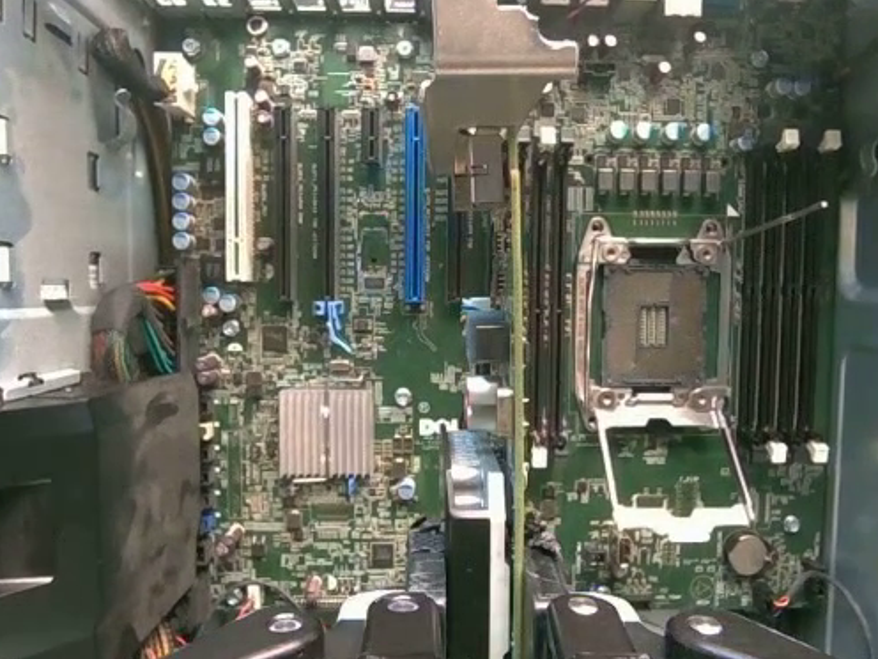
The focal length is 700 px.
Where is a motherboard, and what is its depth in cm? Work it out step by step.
Position in the image: (354, 328)
Opposite edges: (202, 296), (830, 293)
Span in the image = sqrt((830 - 202)^2 + (296 - 293)^2) = 628 px
Actual span ≈ 30.3 cm
Distance from the camera = focal length * actual span / span in the image = 700 * 30.3 / 628 = 33.8 cm
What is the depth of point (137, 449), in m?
0.249
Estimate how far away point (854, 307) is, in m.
0.329
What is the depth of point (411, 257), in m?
0.328
